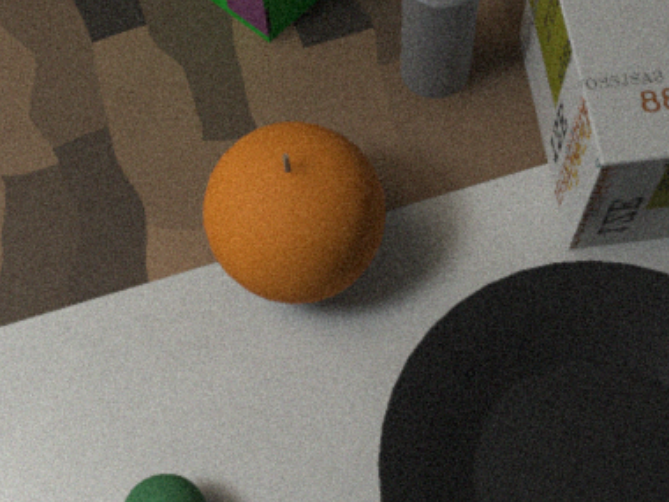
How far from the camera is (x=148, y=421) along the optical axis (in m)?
0.414

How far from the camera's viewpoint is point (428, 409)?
396 millimetres

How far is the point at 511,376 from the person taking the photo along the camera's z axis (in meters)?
0.410

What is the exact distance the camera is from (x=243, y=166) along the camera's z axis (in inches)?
15.28

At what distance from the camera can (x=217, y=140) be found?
474mm

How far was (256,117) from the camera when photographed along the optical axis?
1.570 feet

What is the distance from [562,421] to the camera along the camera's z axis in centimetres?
40.2

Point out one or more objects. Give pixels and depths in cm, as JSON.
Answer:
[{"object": "plate", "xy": [611, 488], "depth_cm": 38.9}, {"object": "box", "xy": [636, 81], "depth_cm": 38.9}]
